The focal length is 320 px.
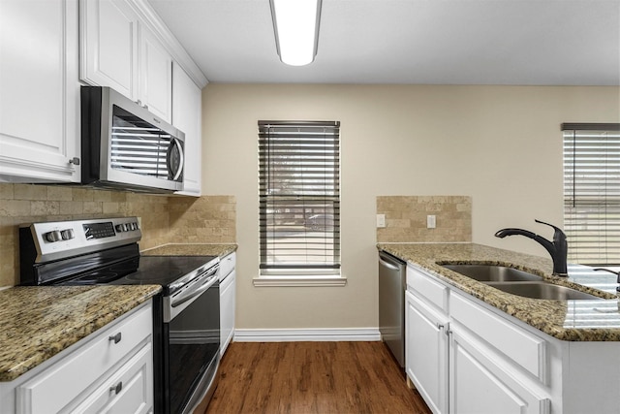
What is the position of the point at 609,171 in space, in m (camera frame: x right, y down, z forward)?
(2.75, -0.33, 2.93)

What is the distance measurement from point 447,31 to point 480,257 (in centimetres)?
148

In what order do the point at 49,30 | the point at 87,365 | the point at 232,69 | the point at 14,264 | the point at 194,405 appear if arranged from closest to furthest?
1. the point at 87,365
2. the point at 49,30
3. the point at 14,264
4. the point at 194,405
5. the point at 232,69

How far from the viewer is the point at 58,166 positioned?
1.19m

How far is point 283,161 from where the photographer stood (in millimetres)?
2896

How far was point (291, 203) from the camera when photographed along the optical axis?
2.90 m

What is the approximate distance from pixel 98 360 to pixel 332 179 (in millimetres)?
2231

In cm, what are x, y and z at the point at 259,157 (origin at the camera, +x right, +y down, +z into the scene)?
(-46, -45, 289)

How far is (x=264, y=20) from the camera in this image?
1903 mm

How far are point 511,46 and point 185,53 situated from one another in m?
2.30

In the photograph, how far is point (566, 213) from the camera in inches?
116

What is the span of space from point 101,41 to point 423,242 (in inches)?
106

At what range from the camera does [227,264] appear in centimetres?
252

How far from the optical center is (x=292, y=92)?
2.88m

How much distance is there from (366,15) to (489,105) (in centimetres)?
171

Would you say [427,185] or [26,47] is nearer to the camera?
[26,47]

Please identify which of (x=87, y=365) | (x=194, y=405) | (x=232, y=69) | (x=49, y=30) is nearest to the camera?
(x=87, y=365)

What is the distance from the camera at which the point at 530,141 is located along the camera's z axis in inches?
115

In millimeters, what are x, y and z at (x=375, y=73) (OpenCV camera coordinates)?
(544, -1112, 2654)

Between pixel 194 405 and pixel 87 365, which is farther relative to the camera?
pixel 194 405

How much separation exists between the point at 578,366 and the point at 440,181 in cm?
221

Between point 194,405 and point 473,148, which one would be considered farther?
point 473,148

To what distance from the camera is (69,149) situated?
1.24 meters
